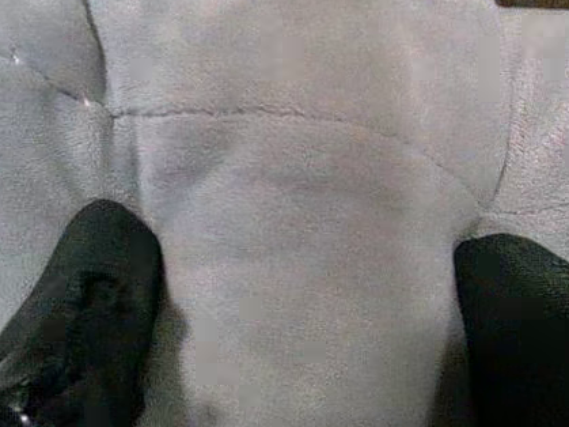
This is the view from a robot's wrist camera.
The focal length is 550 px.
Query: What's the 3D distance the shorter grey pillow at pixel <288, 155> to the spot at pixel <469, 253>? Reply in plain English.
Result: Roughly 1.3 in in a straight line.
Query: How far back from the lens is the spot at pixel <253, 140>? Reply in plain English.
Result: It's roughly 3.4 in from the lens.
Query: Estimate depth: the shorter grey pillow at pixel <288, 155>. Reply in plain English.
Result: Its depth is about 3.3 in.
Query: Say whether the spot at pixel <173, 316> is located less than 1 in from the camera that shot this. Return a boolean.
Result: False
